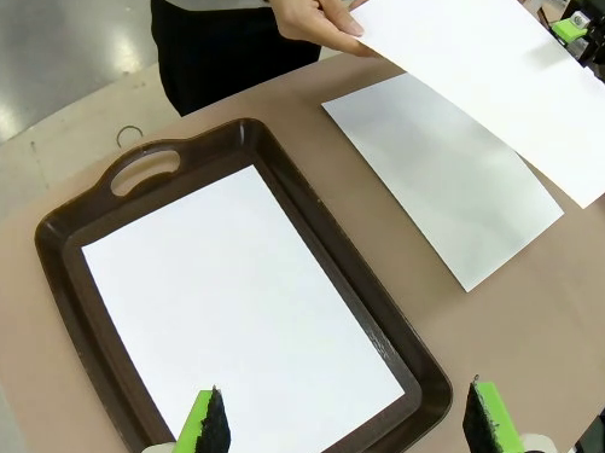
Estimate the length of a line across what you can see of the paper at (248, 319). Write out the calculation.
Actual size ≈ 21.1 cm
Opposite edges: (146, 386), (322, 271)
Apparent size = √((322 − 146)² + (386 − 271)²) = 210 px
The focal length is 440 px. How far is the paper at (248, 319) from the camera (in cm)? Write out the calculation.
Depth = focal length × actual size ÷ apparent size = 440 × 21.1 ÷ 210 = 44.2 cm
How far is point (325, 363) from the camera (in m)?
0.418
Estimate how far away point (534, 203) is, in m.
0.546
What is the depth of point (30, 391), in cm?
35.4
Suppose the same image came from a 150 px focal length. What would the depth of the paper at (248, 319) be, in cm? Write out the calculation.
Depth = focal length × actual size ÷ apparent size = 150 × 21.1 ÷ 210 = 15.1 cm
